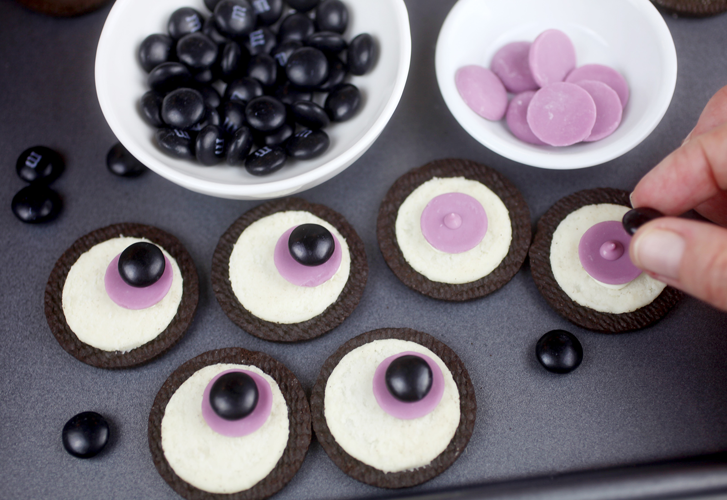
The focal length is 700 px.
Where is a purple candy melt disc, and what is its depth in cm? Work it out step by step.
Location: (246, 421)
Endpoints: (206, 422), (272, 394)
Span in pixels = √((272 - 206)² + (422 - 394)²) = 72 px
True span ≈ 1.9 cm
Depth = focal length × true span / span in pixels = 700 × 1.9 / 72 = 18.5 cm
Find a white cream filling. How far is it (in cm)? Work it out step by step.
Location: (376, 423)
Endpoints: (331, 373), (443, 451)
Span in pixels = √((443 - 331)² + (451 - 373)²) = 136 px
True span ≈ 3.7 cm
Depth = focal length × true span / span in pixels = 700 × 3.7 / 136 = 19.0 cm
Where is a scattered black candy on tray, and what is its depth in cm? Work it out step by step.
Location: (559, 352)
Endpoints: (535, 344), (582, 359)
Span in pixels = √((582 - 535)² + (359 - 344)²) = 49 px
True span ≈ 1.4 cm
Depth = focal length × true span / span in pixels = 700 × 1.4 / 49 = 20.0 cm
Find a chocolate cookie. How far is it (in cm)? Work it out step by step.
Location: (402, 475)
Endpoints: (321, 443), (470, 382)
Span in pixels = √((470 - 321)² + (443 - 382)²) = 161 px
True span ≈ 4.4 cm
Depth = focal length × true span / span in pixels = 700 × 4.4 / 161 = 19.1 cm
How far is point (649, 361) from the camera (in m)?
0.202
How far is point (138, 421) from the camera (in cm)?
19.9
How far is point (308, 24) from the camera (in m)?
0.208
